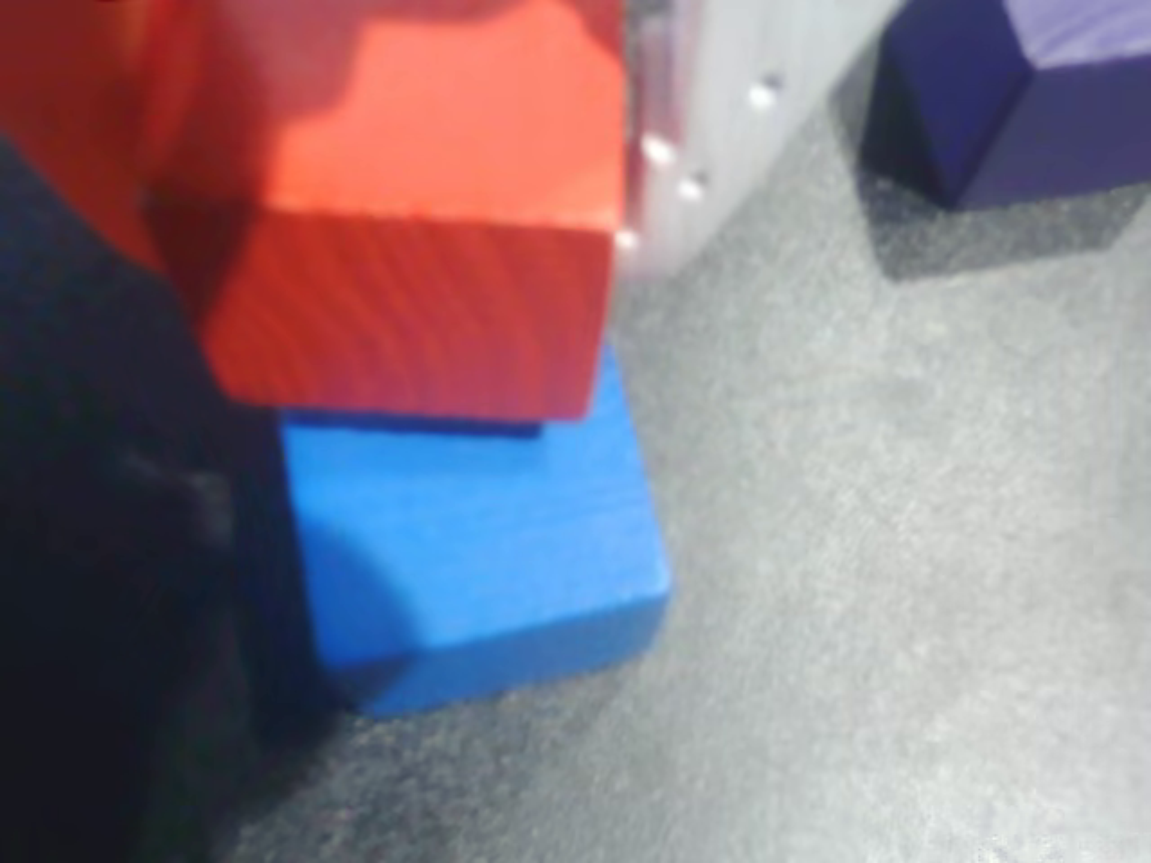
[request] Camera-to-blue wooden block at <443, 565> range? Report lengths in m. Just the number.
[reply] 0.106
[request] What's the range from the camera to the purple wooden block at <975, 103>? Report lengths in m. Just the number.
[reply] 0.138
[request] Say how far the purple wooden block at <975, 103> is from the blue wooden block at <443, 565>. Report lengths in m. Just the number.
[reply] 0.084
